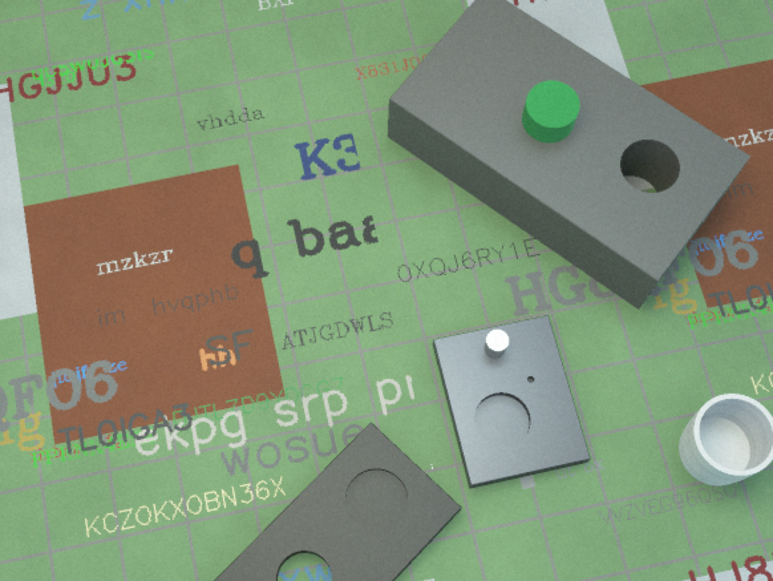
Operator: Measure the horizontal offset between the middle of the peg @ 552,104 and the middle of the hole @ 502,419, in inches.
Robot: 6.8 inches
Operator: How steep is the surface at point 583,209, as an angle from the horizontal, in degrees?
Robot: 0 degrees
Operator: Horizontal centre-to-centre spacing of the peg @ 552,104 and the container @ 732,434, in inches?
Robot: 8.2 inches
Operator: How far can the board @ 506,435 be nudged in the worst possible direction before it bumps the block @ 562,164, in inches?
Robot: 1.6 inches
